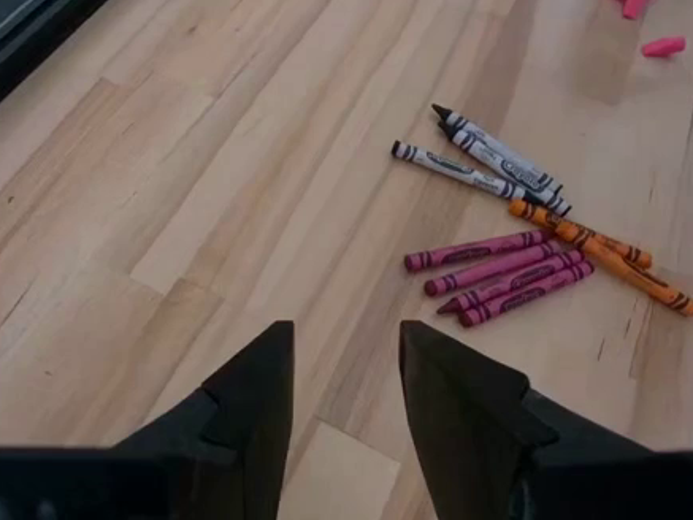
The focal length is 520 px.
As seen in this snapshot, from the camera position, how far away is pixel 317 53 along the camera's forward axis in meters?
0.340

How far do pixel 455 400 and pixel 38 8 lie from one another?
35.7cm

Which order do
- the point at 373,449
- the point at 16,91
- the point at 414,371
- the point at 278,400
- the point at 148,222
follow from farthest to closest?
the point at 16,91, the point at 148,222, the point at 373,449, the point at 414,371, the point at 278,400

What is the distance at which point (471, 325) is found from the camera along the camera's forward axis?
0.265 meters

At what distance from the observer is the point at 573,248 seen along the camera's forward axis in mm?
296

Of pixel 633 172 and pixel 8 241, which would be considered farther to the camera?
pixel 633 172

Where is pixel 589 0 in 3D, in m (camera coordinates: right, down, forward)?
(0.183, -0.197, 0.399)

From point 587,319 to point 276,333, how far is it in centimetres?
23.1

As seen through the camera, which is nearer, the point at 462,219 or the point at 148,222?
the point at 148,222

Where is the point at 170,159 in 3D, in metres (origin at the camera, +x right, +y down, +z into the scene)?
(-0.102, -0.058, 0.289)

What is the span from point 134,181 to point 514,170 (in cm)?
22.0

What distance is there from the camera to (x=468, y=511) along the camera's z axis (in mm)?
78

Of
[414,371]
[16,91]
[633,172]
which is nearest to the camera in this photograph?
[414,371]

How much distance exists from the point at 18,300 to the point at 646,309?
12.90 inches

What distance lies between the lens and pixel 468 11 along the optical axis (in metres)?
0.377

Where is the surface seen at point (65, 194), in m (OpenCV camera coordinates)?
(-0.154, -0.036, 0.271)

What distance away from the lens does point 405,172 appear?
1.008ft

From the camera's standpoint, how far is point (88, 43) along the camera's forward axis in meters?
0.319

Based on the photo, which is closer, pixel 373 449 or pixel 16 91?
pixel 373 449

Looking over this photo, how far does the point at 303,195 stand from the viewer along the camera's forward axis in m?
0.291

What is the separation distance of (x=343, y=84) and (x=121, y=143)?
0.143 metres

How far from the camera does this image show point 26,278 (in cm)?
24.8

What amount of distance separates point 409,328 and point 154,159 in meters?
0.231
